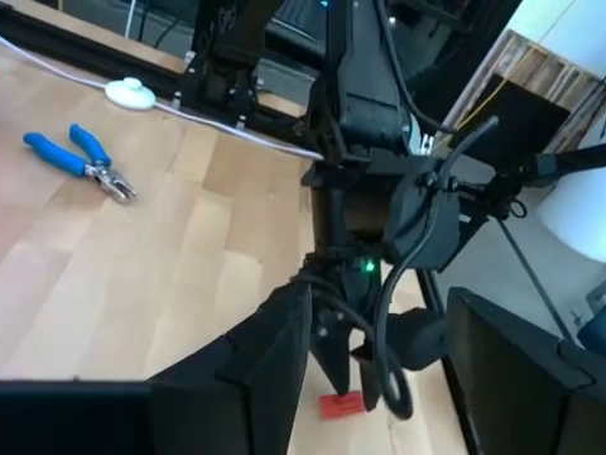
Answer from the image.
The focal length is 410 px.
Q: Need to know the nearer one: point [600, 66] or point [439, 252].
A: point [439, 252]
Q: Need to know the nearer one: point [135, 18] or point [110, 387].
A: point [110, 387]
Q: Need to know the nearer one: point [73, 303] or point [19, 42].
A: point [73, 303]
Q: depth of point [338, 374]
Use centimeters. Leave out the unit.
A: 39.1
